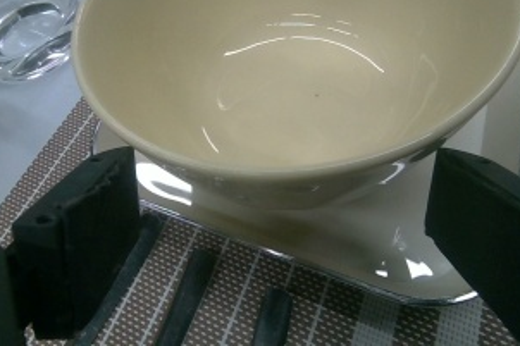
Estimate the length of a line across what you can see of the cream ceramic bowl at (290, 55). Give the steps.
True span ≈ 10.0 cm
Opposite edges: (76, 70), (510, 70)
Apparent span = 510 − 76 = 434 px
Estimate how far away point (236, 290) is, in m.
0.129
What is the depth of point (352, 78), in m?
0.150
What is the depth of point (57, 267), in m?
0.063
